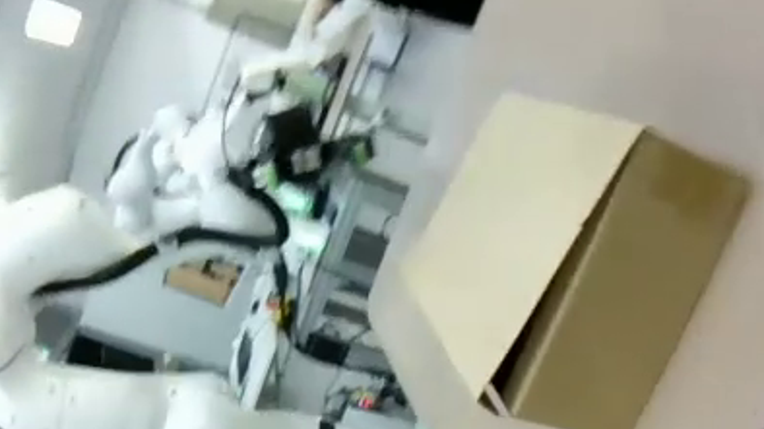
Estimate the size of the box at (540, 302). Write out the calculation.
True size: about 18.4 cm
Edges: (489, 403), (632, 123)
Apparent size = sqrt((632 - 489)^2 + (403 - 123)^2) = 314 px
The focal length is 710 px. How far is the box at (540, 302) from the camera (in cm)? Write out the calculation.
Distance from the camera = focal length * true size / apparent size = 710 * 18.4 / 314 = 41.6 cm
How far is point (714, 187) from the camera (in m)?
0.395
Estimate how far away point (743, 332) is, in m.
0.368
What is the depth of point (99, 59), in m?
5.056
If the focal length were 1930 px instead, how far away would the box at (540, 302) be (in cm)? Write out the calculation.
Distance from the camera = focal length * true size / apparent size = 1930 * 18.4 / 314 = 113.1 cm
